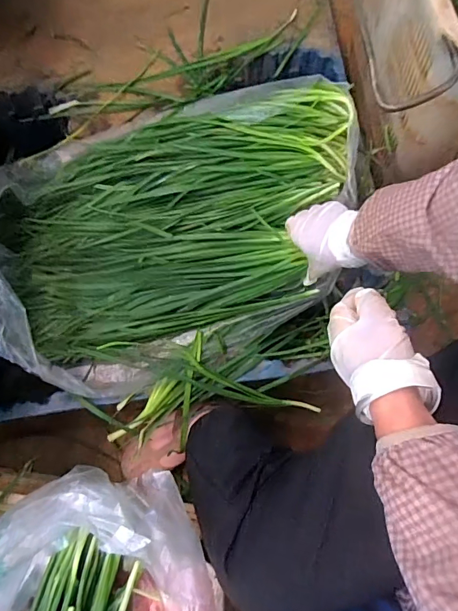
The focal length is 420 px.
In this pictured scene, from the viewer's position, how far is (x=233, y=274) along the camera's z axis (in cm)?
58.3

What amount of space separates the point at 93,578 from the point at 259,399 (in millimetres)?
304

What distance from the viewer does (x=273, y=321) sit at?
596mm

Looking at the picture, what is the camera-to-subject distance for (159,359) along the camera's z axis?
57.7cm

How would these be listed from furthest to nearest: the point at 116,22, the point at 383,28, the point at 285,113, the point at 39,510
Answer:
the point at 116,22
the point at 383,28
the point at 285,113
the point at 39,510

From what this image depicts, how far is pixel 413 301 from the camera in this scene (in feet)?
2.387

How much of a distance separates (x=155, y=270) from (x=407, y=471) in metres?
0.431

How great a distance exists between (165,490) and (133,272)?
13.28 inches

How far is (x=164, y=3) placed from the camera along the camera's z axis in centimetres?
80.7

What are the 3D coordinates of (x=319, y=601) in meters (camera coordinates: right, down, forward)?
(0.070, 0.230, 0.301)

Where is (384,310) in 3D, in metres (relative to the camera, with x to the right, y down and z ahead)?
(0.128, 0.006, 0.343)

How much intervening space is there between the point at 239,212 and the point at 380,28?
0.413m

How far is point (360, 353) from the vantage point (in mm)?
323

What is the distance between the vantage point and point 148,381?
1.859 feet

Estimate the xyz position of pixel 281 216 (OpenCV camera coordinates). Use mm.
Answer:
(74, -122, 604)

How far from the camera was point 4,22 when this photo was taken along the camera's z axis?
77.7 cm

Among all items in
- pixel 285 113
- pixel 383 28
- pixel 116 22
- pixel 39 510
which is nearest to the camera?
pixel 39 510

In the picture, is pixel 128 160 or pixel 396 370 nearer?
pixel 396 370

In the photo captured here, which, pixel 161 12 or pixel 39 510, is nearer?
pixel 39 510

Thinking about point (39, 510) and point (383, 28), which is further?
point (383, 28)

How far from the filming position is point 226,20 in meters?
0.808

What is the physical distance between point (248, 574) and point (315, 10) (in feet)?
2.839

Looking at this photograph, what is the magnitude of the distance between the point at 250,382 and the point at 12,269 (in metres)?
0.381
